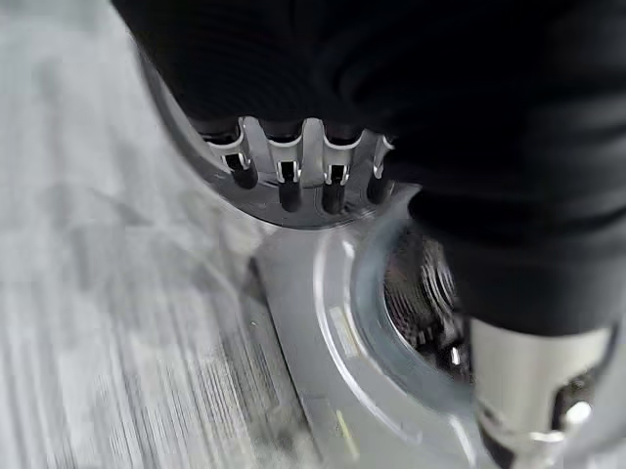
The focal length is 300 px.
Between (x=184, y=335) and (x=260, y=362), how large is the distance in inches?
6.65

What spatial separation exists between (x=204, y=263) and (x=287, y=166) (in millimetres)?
591

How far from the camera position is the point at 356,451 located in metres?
0.583

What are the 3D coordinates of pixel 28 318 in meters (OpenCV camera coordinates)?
(-0.455, 0.101, 0.477)

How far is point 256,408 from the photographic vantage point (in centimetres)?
62.0

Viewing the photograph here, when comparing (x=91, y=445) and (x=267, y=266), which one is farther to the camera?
(x=267, y=266)

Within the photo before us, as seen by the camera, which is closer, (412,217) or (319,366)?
(412,217)

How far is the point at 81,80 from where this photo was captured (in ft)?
2.254

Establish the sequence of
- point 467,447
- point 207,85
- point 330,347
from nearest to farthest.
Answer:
point 207,85
point 467,447
point 330,347

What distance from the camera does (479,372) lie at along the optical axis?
81 millimetres

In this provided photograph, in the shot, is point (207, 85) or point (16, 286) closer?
point (207, 85)

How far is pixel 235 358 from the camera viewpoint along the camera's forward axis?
636 millimetres

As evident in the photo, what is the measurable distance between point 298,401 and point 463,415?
14.48 inches

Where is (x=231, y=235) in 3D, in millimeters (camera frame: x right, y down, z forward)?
(-217, -42, 748)

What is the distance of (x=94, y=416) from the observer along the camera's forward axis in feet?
1.561

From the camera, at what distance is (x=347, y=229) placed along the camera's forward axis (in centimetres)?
51.2

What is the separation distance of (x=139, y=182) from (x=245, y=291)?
1.094ft

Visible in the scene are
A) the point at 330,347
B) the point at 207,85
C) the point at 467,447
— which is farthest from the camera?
the point at 330,347

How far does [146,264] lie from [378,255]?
45.5 centimetres

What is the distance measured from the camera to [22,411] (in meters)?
0.433

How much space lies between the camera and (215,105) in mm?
71

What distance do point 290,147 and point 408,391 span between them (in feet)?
1.488

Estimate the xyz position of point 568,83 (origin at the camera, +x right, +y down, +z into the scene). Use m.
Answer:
(0.034, -0.023, 0.041)
